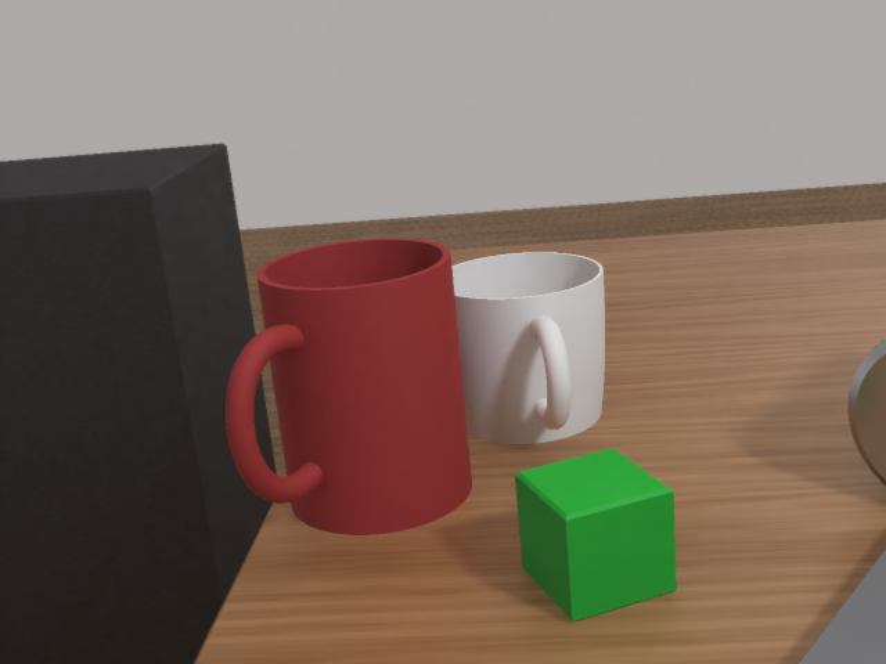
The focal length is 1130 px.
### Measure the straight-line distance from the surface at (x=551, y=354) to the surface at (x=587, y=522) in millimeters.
112

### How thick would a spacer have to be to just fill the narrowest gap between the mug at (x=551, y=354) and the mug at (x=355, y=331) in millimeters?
19

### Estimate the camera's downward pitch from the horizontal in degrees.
18

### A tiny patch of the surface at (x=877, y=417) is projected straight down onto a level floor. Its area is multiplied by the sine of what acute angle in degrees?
0

